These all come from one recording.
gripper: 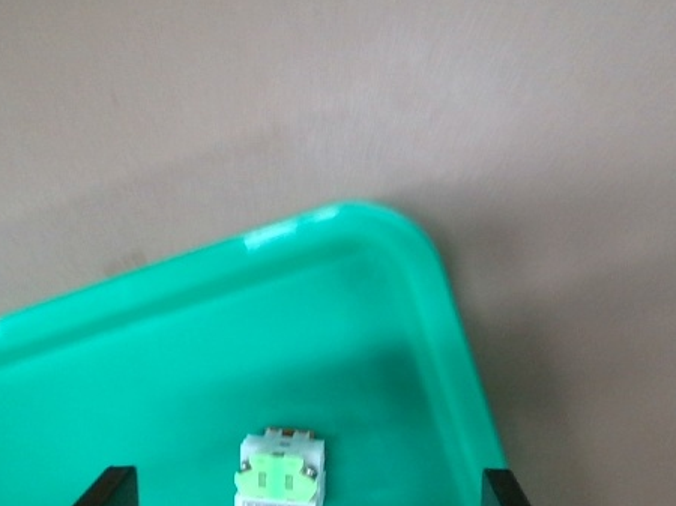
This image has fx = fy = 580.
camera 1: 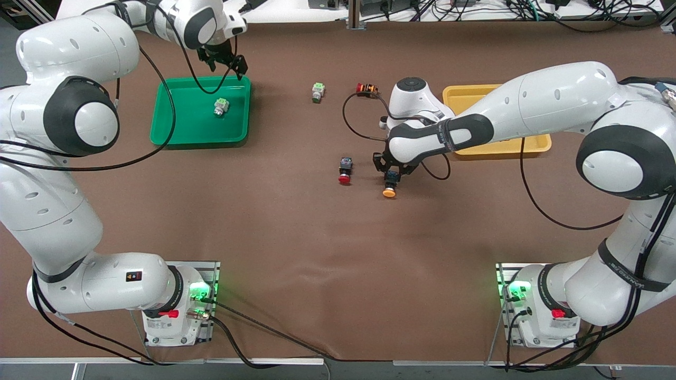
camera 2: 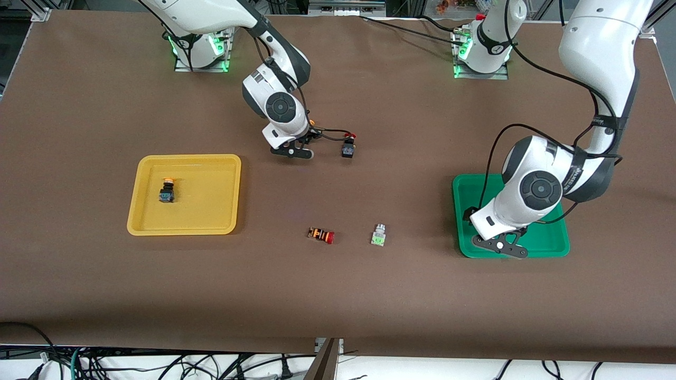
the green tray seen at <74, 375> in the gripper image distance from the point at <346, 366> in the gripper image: 14 centimetres
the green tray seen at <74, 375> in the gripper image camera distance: 29 centimetres
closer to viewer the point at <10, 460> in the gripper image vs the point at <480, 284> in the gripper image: the point at <480, 284> in the gripper image
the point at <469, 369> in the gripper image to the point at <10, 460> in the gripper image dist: 24 centimetres
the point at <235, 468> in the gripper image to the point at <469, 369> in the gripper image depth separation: 5 centimetres
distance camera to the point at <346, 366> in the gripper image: 27 centimetres
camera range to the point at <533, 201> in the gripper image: 25 centimetres
